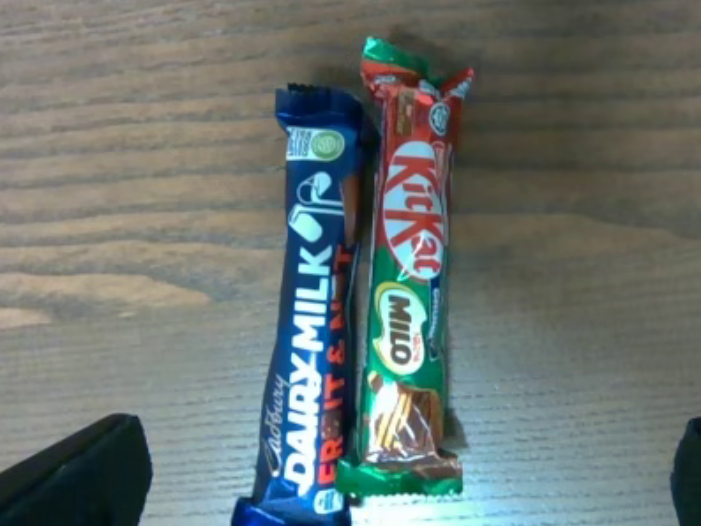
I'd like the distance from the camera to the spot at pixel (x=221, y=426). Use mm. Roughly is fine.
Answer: 207 mm
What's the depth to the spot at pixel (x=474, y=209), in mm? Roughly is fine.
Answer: 191 mm
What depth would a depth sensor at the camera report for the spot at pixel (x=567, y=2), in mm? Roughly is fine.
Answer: 186 mm
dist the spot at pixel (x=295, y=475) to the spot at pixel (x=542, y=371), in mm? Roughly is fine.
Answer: 86 mm
